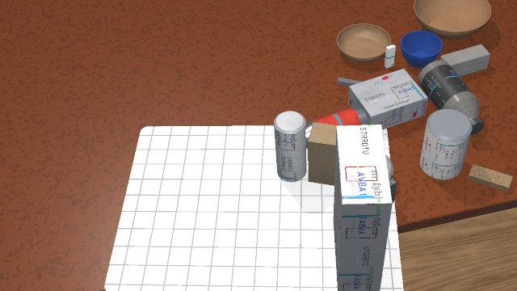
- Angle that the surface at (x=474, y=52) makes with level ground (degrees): 1°
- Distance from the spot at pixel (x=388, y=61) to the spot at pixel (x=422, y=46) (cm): 8.8 centimetres
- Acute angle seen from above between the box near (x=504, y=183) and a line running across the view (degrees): 27°
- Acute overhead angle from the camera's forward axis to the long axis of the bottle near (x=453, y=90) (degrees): 15°
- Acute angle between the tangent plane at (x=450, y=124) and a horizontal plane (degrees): 0°
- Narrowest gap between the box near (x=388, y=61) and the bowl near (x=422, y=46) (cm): 1.3 centimetres
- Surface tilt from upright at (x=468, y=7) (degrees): 42°
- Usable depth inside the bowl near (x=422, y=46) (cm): 4.0 centimetres
